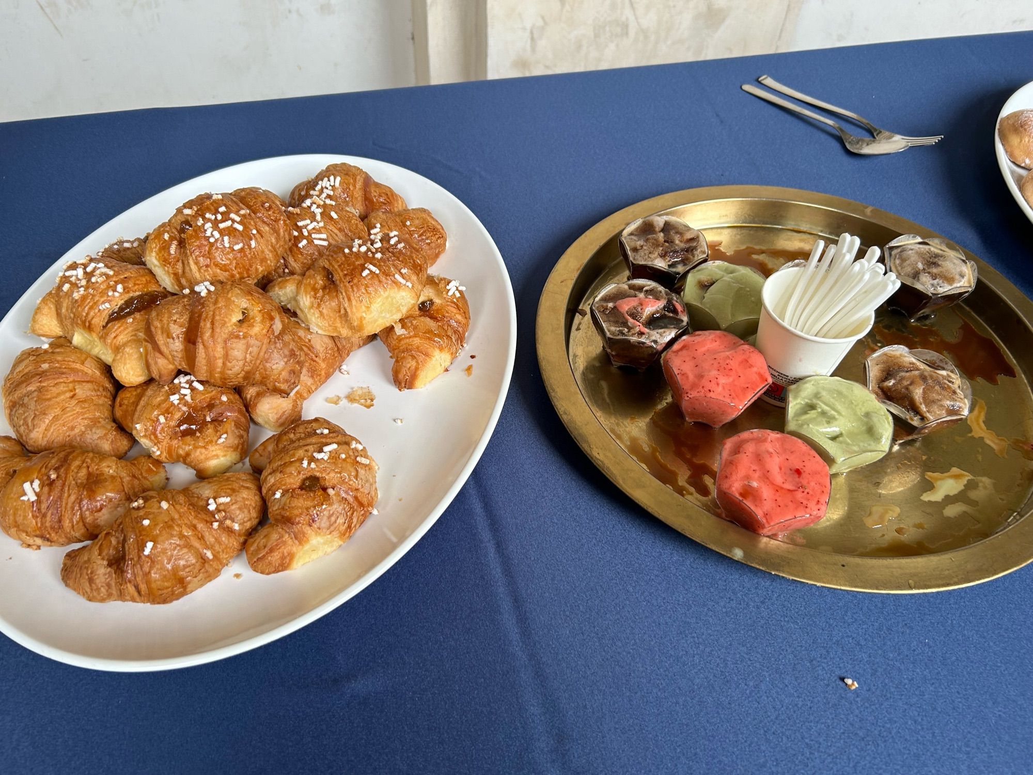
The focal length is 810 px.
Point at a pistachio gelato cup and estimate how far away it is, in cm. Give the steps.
Position in the image: (839, 421)
Opposite edges: (786, 390), (888, 450)
Size in pixels = sqrt((888 - 786)**2 + (450 - 390)**2) = 118 px
Actual size ~ 6.4 cm
Distance = focal length * actual size / size in pixels = 810 * 6.4 / 118 = 43.9 cm
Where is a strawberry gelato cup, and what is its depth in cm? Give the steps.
Position in the image: (770, 482)
Opposite edges: (718, 464), (827, 501)
Size in pixels = sqrt((827 - 718)**2 + (501 - 464)**2) = 115 px
Actual size ~ 5.9 cm
Distance = focal length * actual size / size in pixels = 810 * 5.9 / 115 = 41.6 cm
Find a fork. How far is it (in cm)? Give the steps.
Position in the image: (846, 112)
Opposite edges: (757, 79), (933, 143)
Size in pixels = sqrt((933 - 757)**2 + (143 - 79)**2) = 187 px
Actual size ~ 16.6 cm
Distance = focal length * actual size / size in pixels = 810 * 16.6 / 187 = 71.9 cm
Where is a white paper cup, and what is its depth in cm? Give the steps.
Position in the image: (795, 344)
Opposite edges: (767, 278), (811, 376)
Size in pixels = sqrt((811 - 767)**2 + (376 - 278)**2) = 107 px
Actual size ~ 6.1 cm
Distance = focal length * actual size / size in pixels = 810 * 6.1 / 107 = 46.2 cm
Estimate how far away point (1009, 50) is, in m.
0.769
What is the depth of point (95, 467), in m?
0.415
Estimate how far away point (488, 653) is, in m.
0.394
